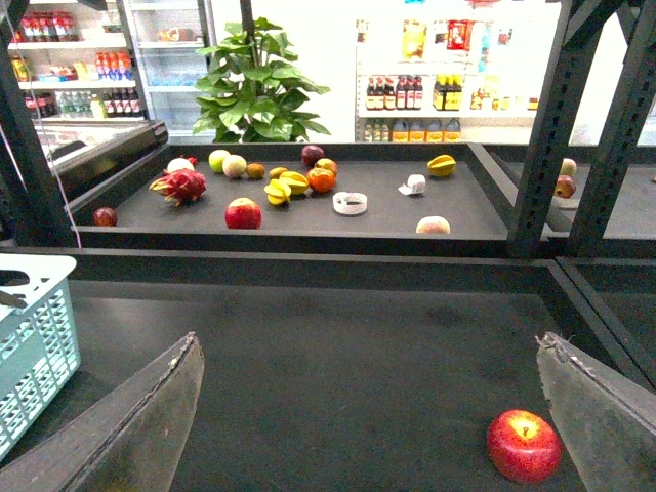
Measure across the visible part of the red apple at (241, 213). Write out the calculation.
Physical span ~ 9.3 cm
Opposite edges: (224, 213), (260, 213)
Span in the image = 260 - 224 = 36 px
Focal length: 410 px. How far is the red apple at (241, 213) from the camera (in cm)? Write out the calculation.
Depth = focal length * physical span / span in the image = 410 * 9.3 / 36 = 105.9 cm
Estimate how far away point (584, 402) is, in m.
0.083
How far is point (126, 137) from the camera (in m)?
1.442
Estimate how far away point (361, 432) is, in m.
0.577
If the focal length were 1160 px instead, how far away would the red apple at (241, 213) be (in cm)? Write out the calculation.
Depth = focal length * physical span / span in the image = 1160 * 9.3 / 36 = 299.7 cm
